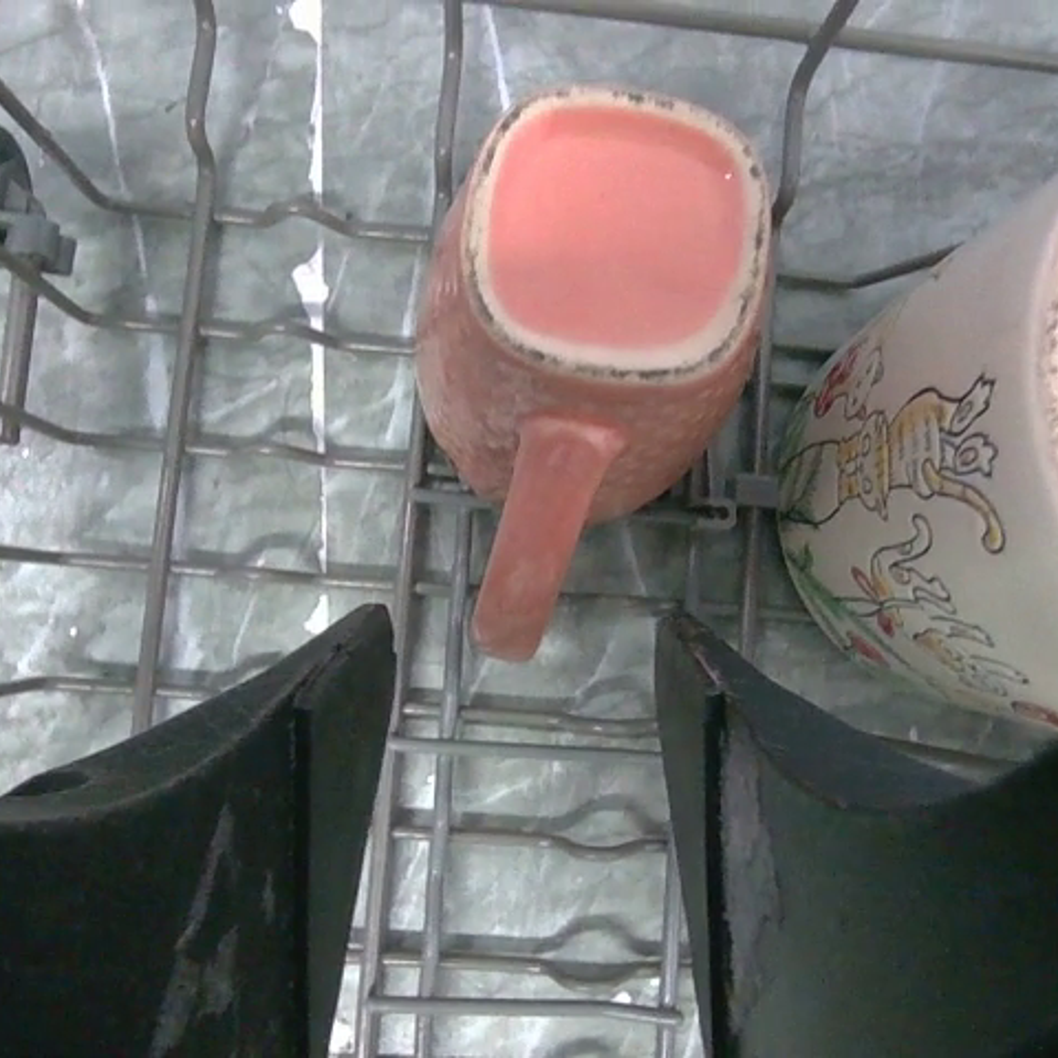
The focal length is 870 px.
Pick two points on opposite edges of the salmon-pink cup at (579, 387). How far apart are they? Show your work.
True size ≈ 9.3 cm
Opposite edges: (532, 655), (632, 90)
Size in the image = sqrt((632 - 532)^2 + (655 - 90)^2) = 574 px
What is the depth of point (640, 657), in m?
0.21
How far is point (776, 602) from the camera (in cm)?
21.8
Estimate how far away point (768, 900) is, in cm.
7.9
